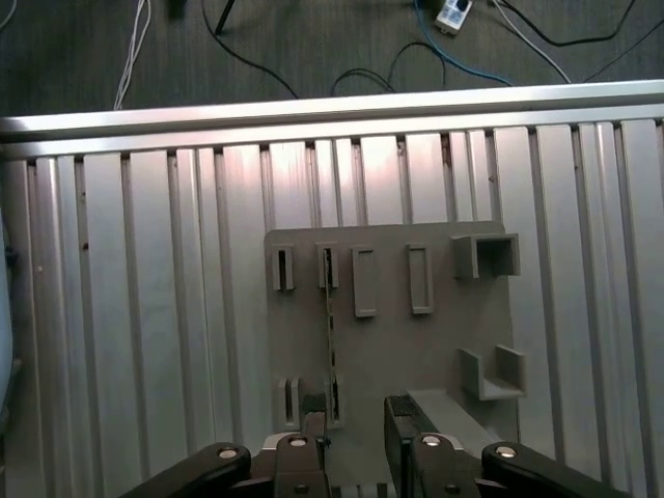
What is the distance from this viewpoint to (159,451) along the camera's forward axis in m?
0.34

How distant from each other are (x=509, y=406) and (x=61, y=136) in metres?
0.45

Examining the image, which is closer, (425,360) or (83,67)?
(425,360)

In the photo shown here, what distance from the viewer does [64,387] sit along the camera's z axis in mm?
342

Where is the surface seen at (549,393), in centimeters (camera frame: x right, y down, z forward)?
(19.2, 12.1, 35.6)

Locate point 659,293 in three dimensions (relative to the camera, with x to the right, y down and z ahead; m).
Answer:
(0.294, 0.034, 0.363)

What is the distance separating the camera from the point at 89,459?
34.1 centimetres

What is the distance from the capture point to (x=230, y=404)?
0.35 metres

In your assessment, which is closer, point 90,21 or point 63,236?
point 63,236

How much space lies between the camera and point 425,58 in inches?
47.89

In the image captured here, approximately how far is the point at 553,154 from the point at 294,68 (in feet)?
3.27

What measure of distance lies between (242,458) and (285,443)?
0.01 m

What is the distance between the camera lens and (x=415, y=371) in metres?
0.35

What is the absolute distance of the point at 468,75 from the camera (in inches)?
48.16

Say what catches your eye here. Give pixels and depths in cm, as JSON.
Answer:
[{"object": "grey fixture plate", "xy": [436, 354], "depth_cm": 34.7}]

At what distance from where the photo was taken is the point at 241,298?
1.149 feet

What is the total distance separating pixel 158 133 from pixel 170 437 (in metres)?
0.26
